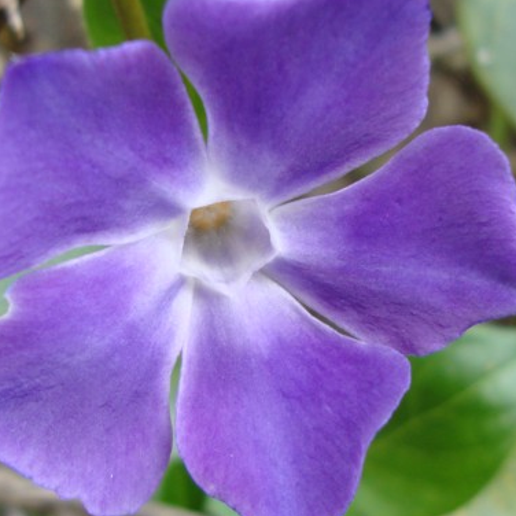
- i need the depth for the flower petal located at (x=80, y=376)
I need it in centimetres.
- Looks like 11.2 cm.
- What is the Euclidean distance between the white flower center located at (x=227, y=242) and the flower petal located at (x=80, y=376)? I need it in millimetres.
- About 21 mm.
